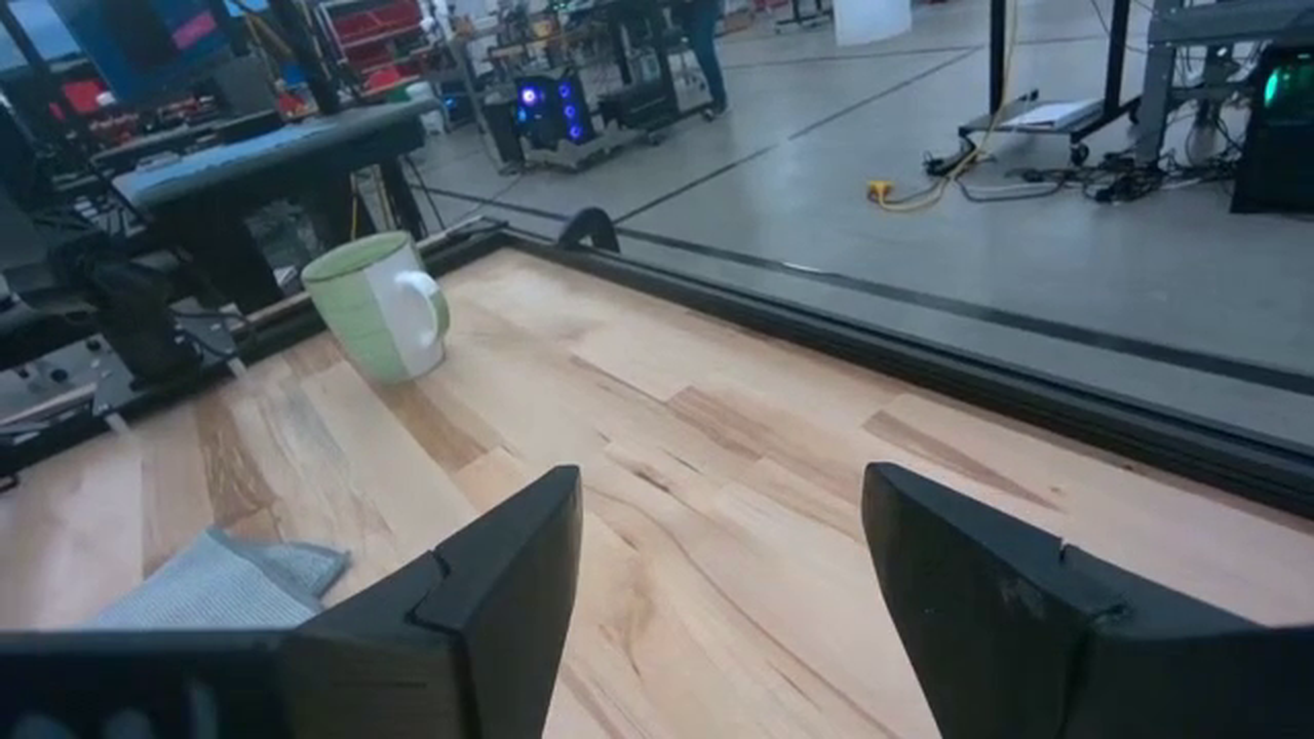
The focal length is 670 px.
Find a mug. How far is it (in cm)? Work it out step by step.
Pixel: (380, 304)
Opposite edges: (347, 245), (422, 375)
Apparent size = sqrt((422 - 347)^2 + (375 - 245)^2) = 150 px
Actual size ≈ 12.0 cm
Distance = focal length * actual size / apparent size = 670 * 12.0 / 150 = 53.6 cm
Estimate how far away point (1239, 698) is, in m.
0.044
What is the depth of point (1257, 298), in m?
1.741
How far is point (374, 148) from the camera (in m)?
1.078
